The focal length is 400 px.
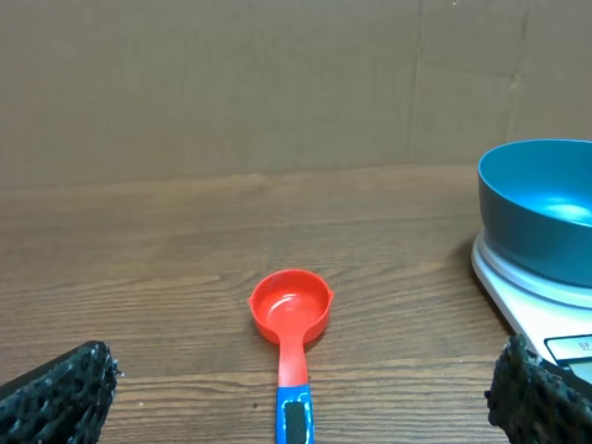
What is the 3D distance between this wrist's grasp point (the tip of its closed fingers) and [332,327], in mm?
242

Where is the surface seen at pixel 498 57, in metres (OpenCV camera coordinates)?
(0.280, -0.227, 0.540)

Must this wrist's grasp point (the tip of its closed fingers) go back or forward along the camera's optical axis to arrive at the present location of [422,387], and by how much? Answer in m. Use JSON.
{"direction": "forward", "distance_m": 0.179}

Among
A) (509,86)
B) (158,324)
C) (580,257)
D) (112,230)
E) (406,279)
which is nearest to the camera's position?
(580,257)

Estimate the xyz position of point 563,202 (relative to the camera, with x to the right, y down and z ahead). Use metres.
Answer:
(0.262, -0.019, 0.381)

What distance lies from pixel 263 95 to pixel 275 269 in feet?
0.915

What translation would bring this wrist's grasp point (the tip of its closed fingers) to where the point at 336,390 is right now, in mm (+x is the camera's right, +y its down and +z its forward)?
(26, 84, 183)

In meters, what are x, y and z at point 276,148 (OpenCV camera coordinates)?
(-0.028, -0.110, 0.605)

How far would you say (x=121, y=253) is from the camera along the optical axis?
453 millimetres

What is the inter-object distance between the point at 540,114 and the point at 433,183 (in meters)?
0.204

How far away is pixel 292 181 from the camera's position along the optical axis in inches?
23.05

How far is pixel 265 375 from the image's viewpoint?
29.5 cm

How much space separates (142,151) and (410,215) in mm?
401

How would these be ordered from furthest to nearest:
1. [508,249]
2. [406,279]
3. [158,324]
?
1. [406,279]
2. [158,324]
3. [508,249]

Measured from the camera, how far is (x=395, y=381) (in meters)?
0.280

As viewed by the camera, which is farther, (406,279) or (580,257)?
(406,279)

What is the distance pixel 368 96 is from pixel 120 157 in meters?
0.379

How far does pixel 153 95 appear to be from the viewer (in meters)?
0.568

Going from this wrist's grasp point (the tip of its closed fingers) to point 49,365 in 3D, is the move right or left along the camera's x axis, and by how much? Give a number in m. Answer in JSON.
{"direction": "left", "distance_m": 0.050}

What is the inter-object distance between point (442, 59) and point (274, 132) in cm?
25.5

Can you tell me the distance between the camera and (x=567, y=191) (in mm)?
380

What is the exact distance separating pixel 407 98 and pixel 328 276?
0.318 m

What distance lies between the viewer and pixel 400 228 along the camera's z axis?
0.453 meters

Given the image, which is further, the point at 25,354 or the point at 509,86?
the point at 509,86

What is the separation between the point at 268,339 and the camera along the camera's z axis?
0.310m

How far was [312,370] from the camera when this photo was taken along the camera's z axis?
0.295 m
